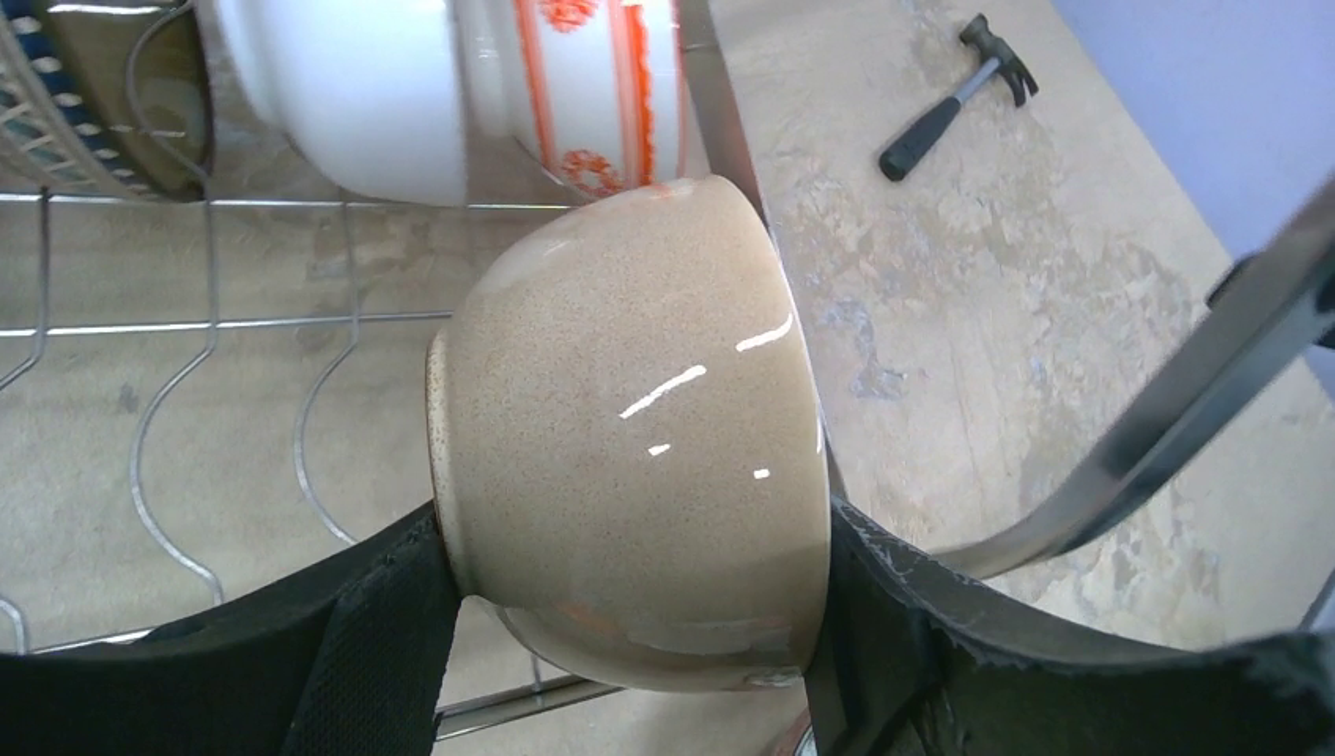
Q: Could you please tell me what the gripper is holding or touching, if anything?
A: A speckled tan bowl
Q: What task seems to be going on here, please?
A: Moving a bowl at a dish rack
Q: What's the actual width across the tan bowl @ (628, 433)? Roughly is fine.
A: The tan bowl @ (628, 433): about 62 mm.
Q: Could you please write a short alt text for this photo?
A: A gripper's view of dishes in a wire rack on a worn surface, with a hammer nearby.
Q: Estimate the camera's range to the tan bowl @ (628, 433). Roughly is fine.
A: Depth: 101 mm.
